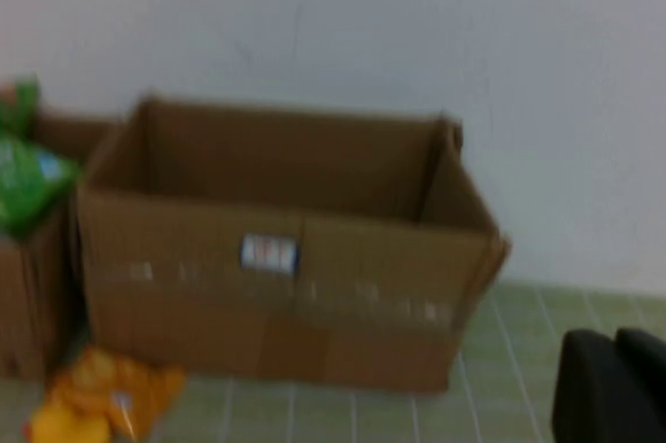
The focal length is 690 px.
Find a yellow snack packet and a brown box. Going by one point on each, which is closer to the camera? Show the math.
Yellow snack packet: pixel (109, 385), depth: about 51.7 cm
Brown box: pixel (199, 152), depth: about 63.8 cm
Compare the depths: 51.7 < 63.8
Answer: yellow snack packet
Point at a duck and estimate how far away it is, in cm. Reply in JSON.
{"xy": [55, 429], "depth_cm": 47.0}
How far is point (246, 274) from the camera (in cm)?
48.7
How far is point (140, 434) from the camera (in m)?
0.51
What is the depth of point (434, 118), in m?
0.63
